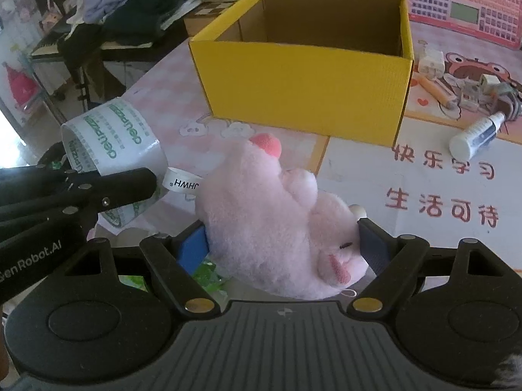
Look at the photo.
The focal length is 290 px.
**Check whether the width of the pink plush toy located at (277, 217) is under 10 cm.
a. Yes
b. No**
a

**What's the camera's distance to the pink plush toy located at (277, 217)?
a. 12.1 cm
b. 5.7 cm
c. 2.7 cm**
a

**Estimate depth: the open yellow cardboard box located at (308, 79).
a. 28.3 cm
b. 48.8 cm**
a

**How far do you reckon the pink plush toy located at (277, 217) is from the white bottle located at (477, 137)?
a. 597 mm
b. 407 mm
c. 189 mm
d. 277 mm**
d

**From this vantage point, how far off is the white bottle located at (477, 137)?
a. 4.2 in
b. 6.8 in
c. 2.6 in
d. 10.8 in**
d

